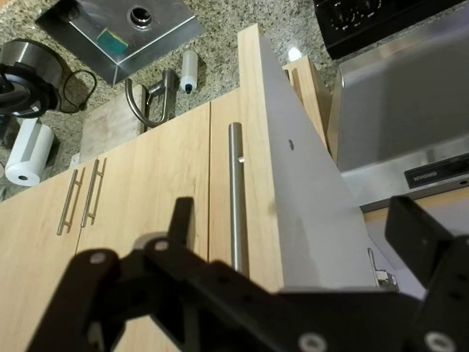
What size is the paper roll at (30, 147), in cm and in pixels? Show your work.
Physical size ≈ 29.5 cm
Edges: (20, 184), (38, 123)
Apparent size = √((38 - 20)² + (184 - 123)²) = 64 px
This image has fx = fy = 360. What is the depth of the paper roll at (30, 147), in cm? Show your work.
Depth = focal length · physical size / apparent size = 360 · 29.5 / 64 = 165.9 cm
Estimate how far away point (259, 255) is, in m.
0.176
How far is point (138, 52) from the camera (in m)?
1.564
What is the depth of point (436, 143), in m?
0.512
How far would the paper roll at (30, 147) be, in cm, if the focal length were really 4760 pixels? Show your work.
Depth = focal length · physical size / apparent size = 4760 · 29.5 / 64 = 2194.1 cm
